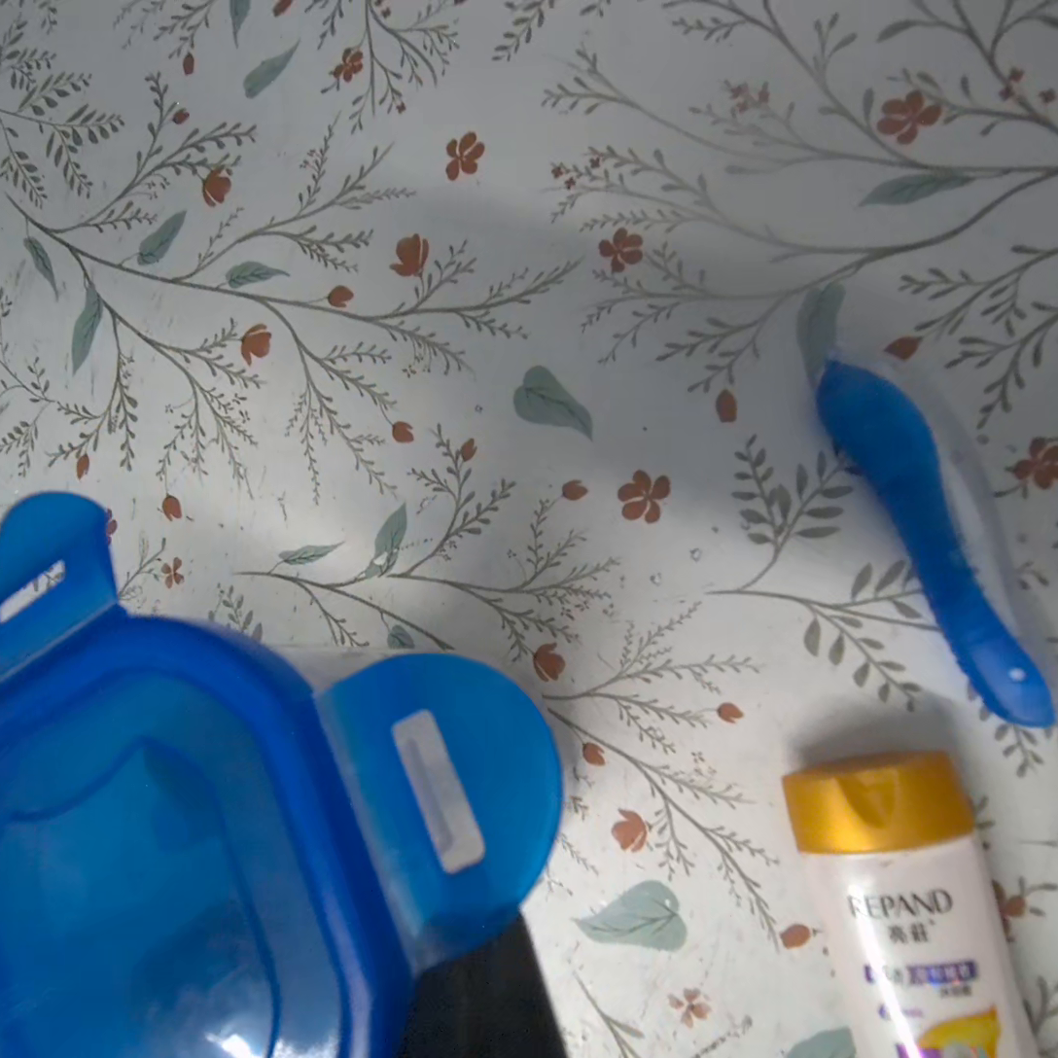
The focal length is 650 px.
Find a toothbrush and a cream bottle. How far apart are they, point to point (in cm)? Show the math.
Toothbrush: at (940, 508), depth ≈ 17.7 cm
Cream bottle: at (882, 820), depth ≈ 16.7 cm
Difference across the image ≈ 7.9 cm
Depth difference = 17.7 - 16.7 = 1.0 cm
Straight-line distance = sqrt(difference across the image^2 + depth difference^2) = sqrt(7.9^2 + 1.0^2) = 8.0 cm
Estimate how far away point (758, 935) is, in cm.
19.5
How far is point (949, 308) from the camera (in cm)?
19.4
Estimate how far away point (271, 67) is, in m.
0.285
